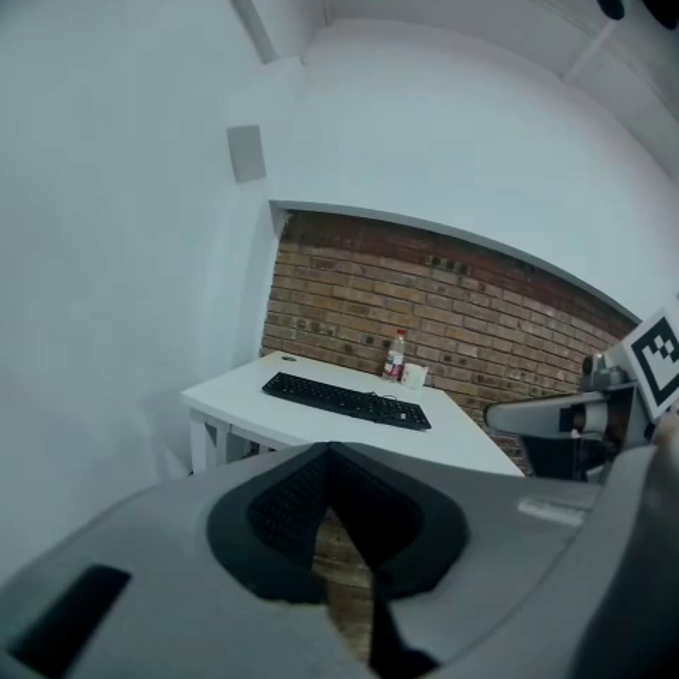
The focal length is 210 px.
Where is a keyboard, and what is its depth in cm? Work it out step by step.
Position in the image: (345, 400)
Edges: (267, 381), (427, 421)
Apparent size = √((427 - 267)² + (421 - 381)²) = 165 px
Actual size ≈ 43.7 cm
Depth = focal length × actual size / apparent size = 210 × 43.7 / 165 = 55.6 cm
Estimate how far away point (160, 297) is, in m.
0.584
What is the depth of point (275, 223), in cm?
89.8
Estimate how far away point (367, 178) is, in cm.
68.4
